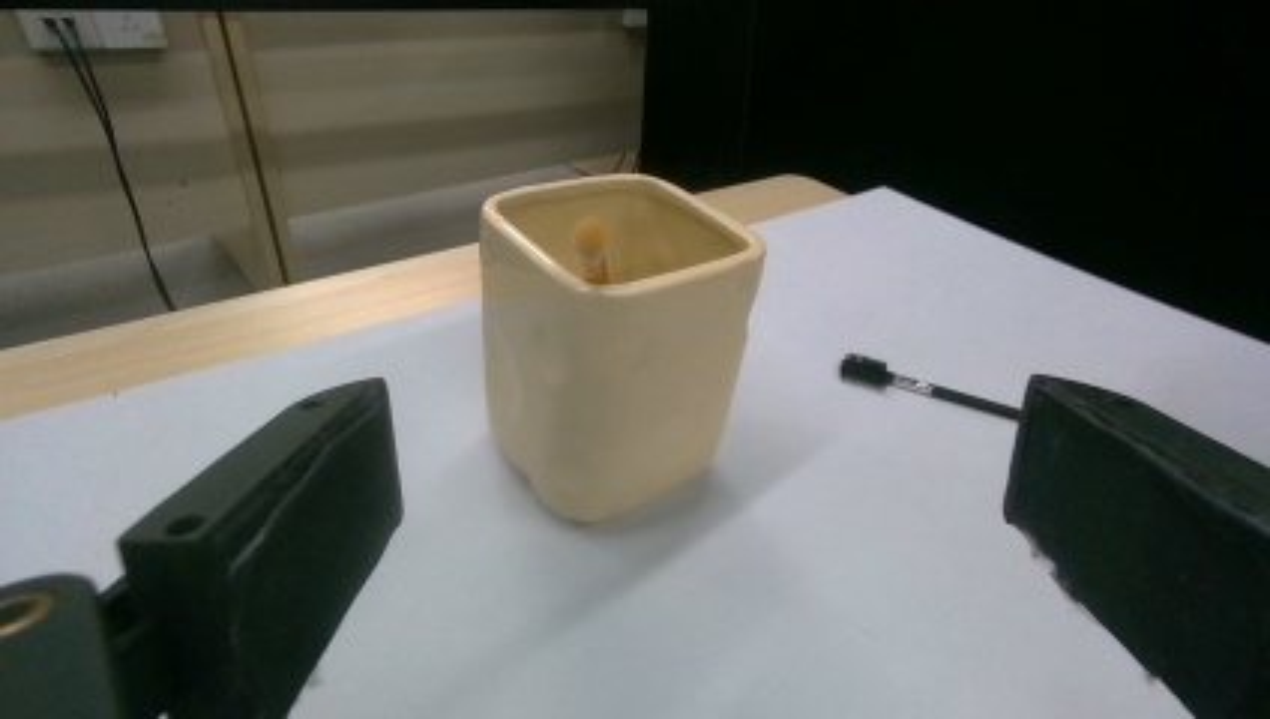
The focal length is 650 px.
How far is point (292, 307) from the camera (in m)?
0.392
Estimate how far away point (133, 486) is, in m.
0.249
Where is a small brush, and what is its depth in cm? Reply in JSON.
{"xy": [861, 366], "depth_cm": 35.8}
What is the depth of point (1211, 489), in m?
0.063
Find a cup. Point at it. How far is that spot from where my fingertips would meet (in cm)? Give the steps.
Where the fingertips would meet: at (695, 397), depth ≈ 11.2 cm
Cup: at (615, 352), depth ≈ 20.0 cm
Forward = object depth − fingertip depth = 20.0 − 11.2 = 8.8 cm
Right of the fingertips ≈ -1.6 cm
Down from the fingertips ≈ -0.9 cm
Straight-line distance = √(forward² + right² + down²) = √(8.8² + (-1.6)² + (-0.9)²) = 9.0 cm
